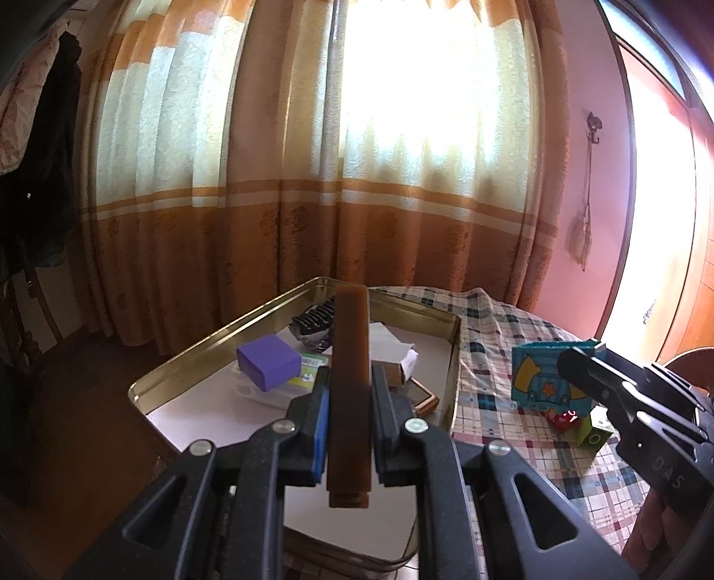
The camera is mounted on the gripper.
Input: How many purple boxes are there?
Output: One
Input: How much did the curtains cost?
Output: Can't tell from the photo
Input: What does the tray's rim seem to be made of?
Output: Gold-coloured metal
Input: Quick one: depth of the white carton at (397, 352) in cm? Format: JSON
Output: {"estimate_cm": 22.5}
Input: Is the purple box at (268, 361) nearer the camera than the long brown wooden brush at (350, 357) is? Format: JSON
Output: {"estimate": false}
Input: Let me know the depth of the gold tin tray at (420, 308). Report lengths in cm. Format: JSON
Output: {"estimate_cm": 32.9}
